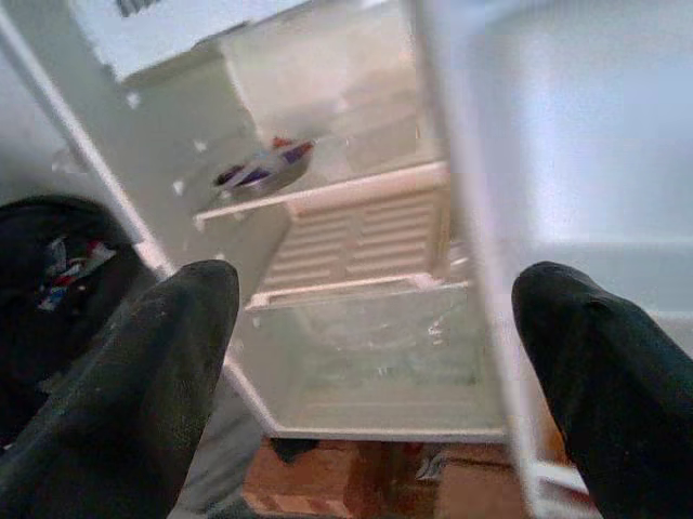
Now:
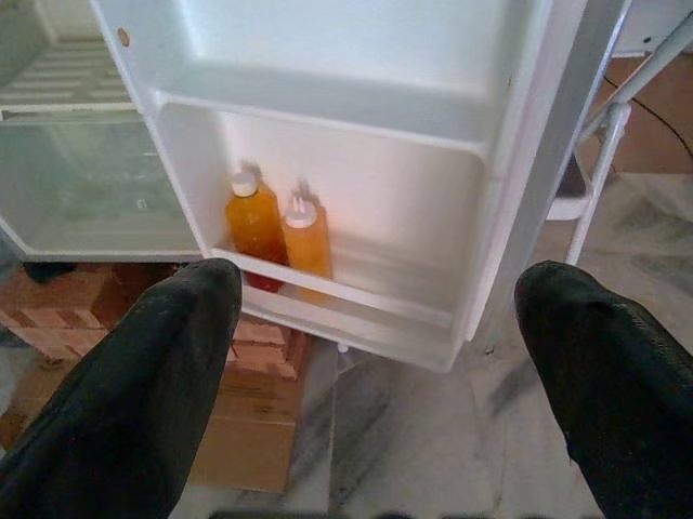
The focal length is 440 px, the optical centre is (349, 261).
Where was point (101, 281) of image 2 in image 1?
[347, 464]
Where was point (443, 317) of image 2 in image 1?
out of view
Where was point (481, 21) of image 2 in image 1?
out of view
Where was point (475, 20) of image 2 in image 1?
out of view
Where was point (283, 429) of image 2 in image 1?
out of view
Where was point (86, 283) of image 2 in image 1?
[332, 465]
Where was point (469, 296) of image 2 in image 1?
out of view
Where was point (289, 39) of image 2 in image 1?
out of view
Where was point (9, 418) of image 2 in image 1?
out of view
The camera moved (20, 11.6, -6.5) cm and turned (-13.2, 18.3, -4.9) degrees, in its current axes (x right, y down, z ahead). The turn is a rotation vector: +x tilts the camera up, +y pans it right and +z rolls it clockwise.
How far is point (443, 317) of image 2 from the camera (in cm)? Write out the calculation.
Same point in image 1: out of view, so can't triangulate
Depth by eye ≈ 51.0 cm
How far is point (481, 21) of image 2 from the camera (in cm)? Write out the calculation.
Same point in image 1: out of view, so can't triangulate
Depth by eye ≈ 32.6 cm
